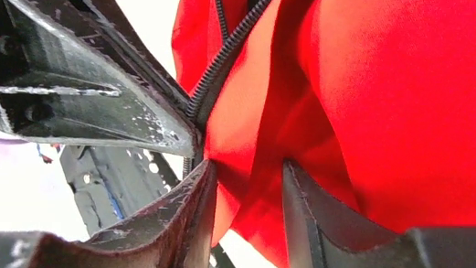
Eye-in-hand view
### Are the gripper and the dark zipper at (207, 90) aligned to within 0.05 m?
Yes.

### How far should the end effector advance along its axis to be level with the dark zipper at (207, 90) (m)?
0.018

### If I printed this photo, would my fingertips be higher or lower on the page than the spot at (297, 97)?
Lower.

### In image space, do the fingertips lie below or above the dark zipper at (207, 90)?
Below.

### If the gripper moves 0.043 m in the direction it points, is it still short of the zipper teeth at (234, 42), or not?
No.

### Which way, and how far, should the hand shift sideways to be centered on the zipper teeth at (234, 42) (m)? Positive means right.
-0.005

